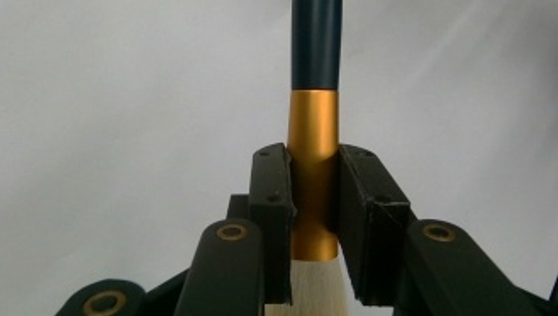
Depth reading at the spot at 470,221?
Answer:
Roughly 23.7 centimetres.
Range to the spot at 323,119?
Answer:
Its depth is about 8.5 centimetres.
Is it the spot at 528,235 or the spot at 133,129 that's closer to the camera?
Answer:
The spot at 133,129, I think.
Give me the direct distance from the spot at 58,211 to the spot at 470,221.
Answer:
I'd say 23.8 centimetres.
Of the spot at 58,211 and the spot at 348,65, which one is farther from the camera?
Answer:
Looks like the spot at 348,65.
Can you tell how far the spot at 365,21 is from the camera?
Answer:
The spot at 365,21 sits about 25.7 centimetres away.
